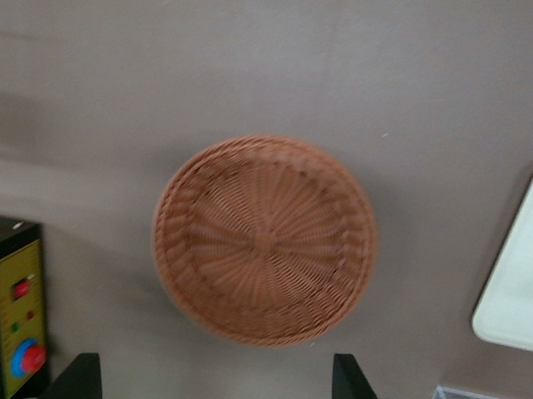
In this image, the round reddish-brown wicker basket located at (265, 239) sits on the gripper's right.
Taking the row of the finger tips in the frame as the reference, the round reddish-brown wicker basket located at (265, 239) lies above it.
